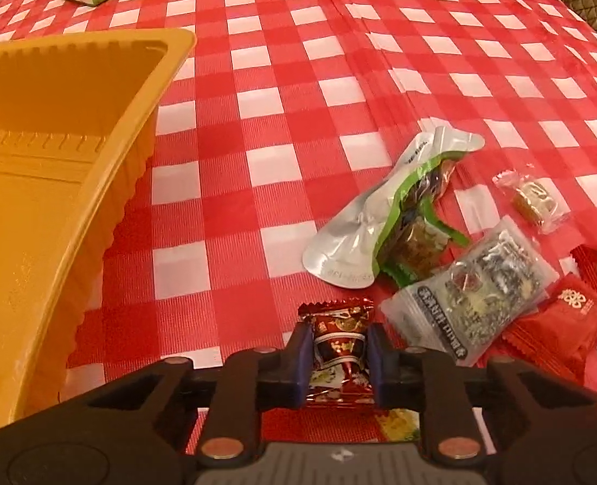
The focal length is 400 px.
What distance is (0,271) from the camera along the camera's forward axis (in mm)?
186

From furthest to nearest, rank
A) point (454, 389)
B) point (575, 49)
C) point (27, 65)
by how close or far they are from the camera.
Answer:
point (575, 49) → point (27, 65) → point (454, 389)

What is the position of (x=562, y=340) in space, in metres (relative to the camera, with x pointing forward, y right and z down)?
(0.149, 0.117, 0.045)

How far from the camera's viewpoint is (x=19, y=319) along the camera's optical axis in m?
0.172

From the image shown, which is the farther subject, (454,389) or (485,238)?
(485,238)

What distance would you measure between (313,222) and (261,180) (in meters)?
0.038

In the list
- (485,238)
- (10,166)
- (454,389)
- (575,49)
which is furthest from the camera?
(575,49)

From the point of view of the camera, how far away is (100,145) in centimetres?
23.0

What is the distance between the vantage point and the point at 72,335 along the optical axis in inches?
6.33

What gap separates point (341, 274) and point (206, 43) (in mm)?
222

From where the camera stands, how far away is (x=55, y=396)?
0.477 ft

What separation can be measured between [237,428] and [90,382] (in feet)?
0.419

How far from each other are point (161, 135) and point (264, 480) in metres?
0.224

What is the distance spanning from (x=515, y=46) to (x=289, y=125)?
0.808 feet

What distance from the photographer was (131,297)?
0.597 feet

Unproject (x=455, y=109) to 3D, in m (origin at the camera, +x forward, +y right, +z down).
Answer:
(0.248, 0.104, -0.090)

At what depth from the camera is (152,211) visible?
207 mm

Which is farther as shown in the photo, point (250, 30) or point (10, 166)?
point (250, 30)

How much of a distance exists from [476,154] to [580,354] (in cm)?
13.6

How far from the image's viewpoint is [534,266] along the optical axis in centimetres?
16.9

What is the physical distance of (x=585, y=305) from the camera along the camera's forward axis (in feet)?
0.504

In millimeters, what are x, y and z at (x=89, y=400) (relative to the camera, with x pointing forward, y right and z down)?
(74, -46, 34)

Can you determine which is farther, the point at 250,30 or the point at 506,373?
the point at 250,30
